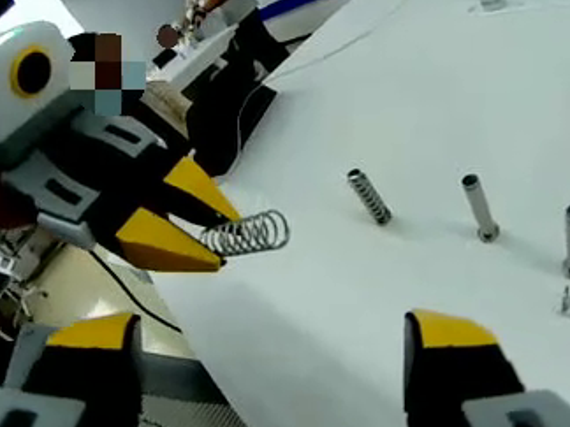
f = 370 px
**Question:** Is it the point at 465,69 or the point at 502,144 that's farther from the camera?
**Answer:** point at 465,69

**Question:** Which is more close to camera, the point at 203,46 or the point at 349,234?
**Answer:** point at 349,234

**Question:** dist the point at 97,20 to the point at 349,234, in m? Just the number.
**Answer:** 4.620

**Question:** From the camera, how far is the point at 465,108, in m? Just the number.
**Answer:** 0.341

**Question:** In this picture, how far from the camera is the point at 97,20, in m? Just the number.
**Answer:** 3.604

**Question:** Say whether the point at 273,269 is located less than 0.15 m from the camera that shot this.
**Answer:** no

